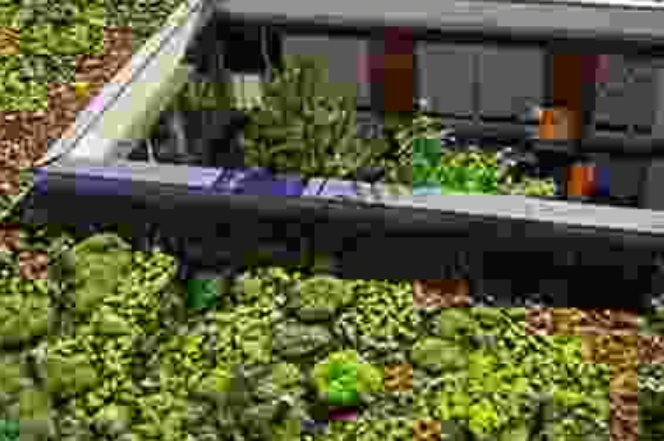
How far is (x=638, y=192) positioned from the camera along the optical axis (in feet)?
53.2

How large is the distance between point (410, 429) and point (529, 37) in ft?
26.3

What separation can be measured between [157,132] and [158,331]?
15.2 feet

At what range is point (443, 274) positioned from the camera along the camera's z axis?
12.6 m

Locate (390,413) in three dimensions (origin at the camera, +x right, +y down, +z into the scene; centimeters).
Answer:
(60, 198, 1110)

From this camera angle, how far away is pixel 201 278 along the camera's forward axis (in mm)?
12823

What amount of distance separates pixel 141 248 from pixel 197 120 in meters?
3.97

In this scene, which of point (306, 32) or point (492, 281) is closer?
point (492, 281)

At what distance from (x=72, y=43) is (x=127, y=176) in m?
4.93

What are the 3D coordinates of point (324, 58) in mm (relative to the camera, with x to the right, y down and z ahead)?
(-131, -2612, 17475)

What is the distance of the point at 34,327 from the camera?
12443 mm

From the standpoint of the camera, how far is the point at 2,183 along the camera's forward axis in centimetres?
1469

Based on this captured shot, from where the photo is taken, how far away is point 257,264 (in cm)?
1297

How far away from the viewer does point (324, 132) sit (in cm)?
1445

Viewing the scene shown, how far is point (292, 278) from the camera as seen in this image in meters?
12.7

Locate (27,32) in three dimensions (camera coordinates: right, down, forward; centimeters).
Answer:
(-517, -319, 1807)

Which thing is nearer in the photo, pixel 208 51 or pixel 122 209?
pixel 122 209

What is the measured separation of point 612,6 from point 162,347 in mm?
8691

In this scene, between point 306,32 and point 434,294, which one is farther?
point 306,32

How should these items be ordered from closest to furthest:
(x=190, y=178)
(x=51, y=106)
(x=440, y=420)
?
(x=440, y=420), (x=190, y=178), (x=51, y=106)

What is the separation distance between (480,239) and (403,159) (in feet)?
8.52

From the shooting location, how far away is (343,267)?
12.8 metres

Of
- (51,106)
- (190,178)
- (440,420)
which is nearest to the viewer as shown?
(440,420)
